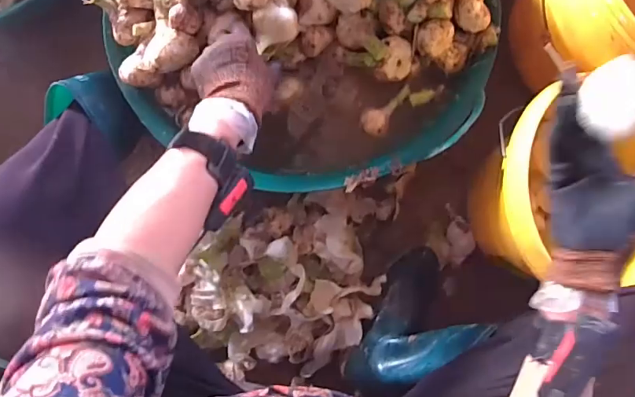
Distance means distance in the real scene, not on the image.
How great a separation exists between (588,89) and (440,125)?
0.283m

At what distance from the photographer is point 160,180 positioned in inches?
14.51

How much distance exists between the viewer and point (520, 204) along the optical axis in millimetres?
499

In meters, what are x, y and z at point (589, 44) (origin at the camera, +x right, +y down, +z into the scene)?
(0.335, -0.165, 0.498)

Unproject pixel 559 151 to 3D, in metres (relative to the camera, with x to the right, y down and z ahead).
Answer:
(0.194, -0.029, 0.350)

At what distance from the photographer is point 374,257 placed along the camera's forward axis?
30.47 inches

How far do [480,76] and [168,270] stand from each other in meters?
0.462

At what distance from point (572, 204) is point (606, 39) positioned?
256mm

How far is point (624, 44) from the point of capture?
0.444m

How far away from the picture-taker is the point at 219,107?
0.429 m

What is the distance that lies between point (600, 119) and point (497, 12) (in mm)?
333

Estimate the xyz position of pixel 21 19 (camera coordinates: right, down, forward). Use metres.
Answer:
(-0.608, -0.358, 0.815)

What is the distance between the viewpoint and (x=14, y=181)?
409mm

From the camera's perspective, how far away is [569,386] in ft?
0.956

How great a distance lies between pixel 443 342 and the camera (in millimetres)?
591

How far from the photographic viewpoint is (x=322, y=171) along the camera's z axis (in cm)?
61.7
